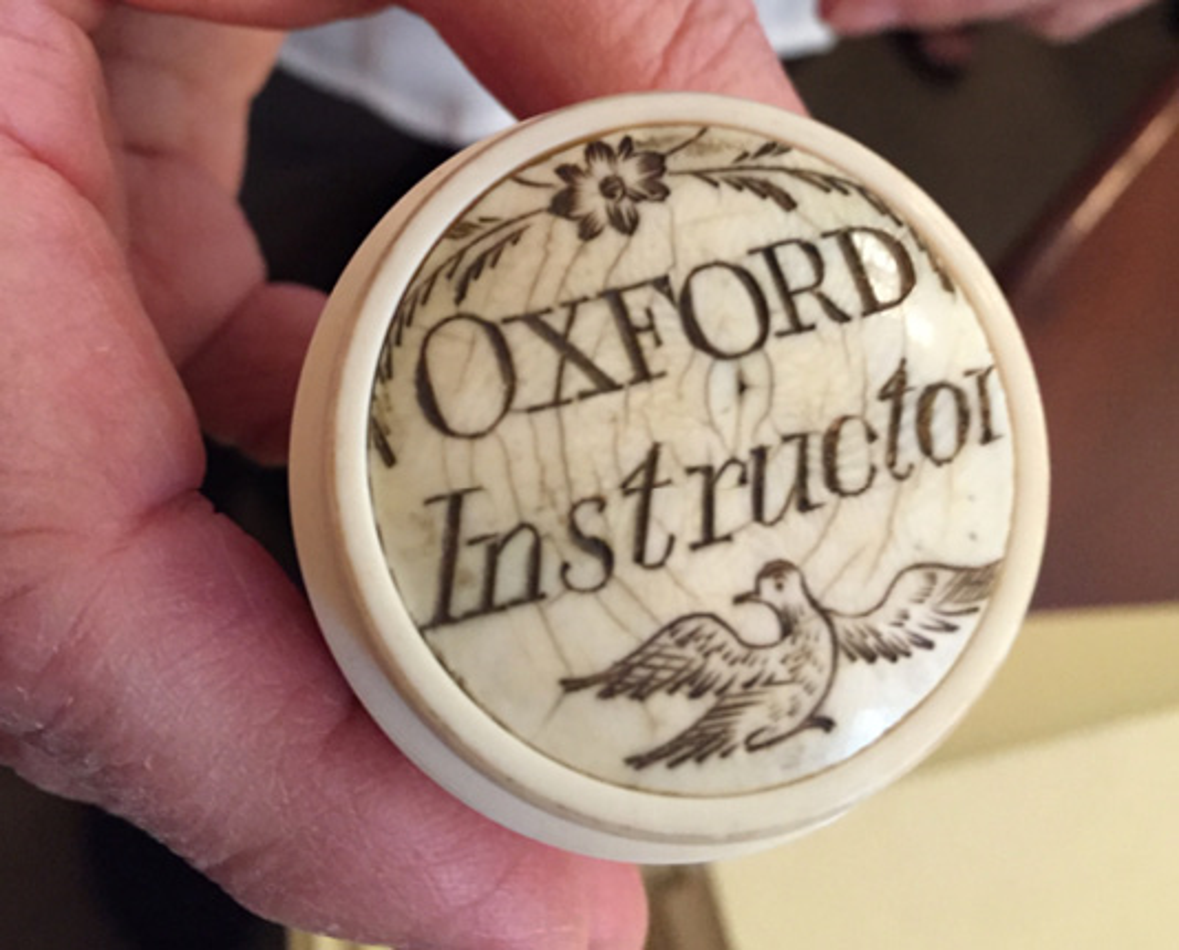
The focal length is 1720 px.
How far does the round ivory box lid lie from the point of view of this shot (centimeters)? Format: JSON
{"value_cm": 13.7}

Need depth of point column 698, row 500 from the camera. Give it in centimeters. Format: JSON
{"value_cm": 13.7}

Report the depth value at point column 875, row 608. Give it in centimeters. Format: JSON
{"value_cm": 14.0}

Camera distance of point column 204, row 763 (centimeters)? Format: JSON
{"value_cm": 15.7}

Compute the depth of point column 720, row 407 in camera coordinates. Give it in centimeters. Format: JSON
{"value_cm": 13.9}

